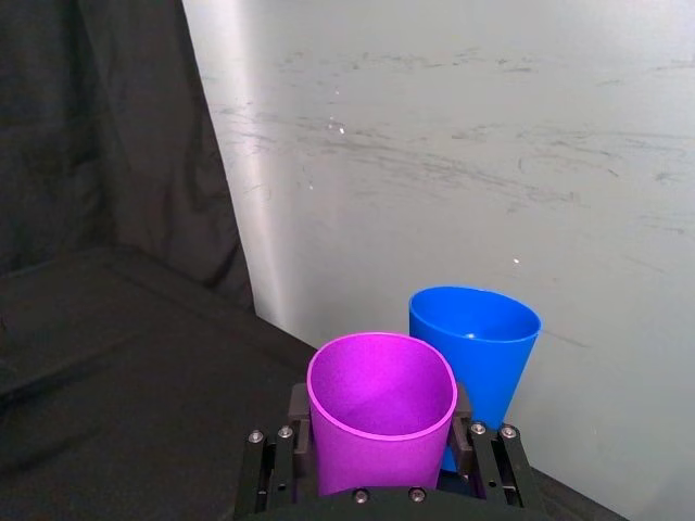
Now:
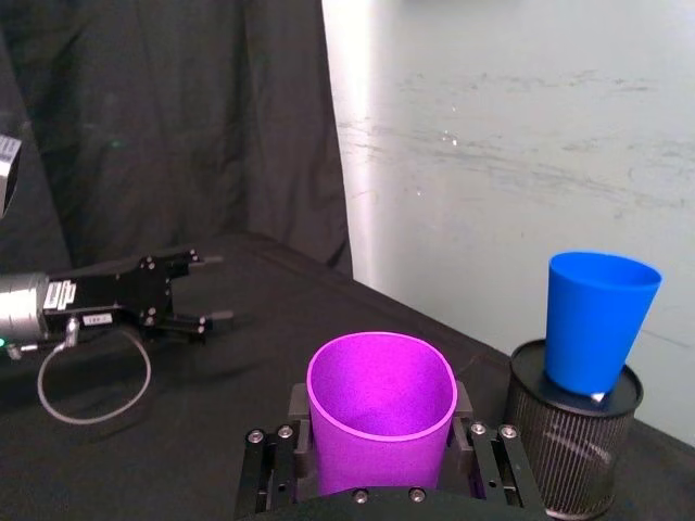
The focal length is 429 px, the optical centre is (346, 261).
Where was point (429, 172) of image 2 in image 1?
[319, 163]
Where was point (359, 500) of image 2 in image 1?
on the gripper
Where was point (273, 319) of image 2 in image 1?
[116, 366]
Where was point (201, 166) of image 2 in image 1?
[40, 170]
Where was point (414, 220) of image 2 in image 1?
[310, 217]
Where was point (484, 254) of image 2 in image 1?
[383, 253]
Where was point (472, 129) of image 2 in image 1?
[359, 116]
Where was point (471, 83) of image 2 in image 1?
[353, 62]
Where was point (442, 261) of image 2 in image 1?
[342, 260]
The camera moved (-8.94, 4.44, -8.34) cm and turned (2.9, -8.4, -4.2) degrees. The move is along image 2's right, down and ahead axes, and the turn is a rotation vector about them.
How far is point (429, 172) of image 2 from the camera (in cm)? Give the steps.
Match in image 1: (319, 163)
Lens distortion: small
Without the rotation = (319, 163) rotated by (-2.9, 8.4, 4.2) degrees = (388, 186)
Disparity in x = 388 - 429 = -41 px
Pixels from centre = 388 - 346 = 42 px
Depth = (focal length * move right - pixels from centre * move ahead) / disparity = (429 * (-8.94) - 42 * (-8.34)) / (-41) = (-3835.26 - (-350.28)) / (-41) = -3484.98 / (-41) = 85.0 cm
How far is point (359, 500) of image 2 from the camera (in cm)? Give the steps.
Match in image 1: it moves with the camera, so can't triangulate
Estimated depth ~ 10.3 cm
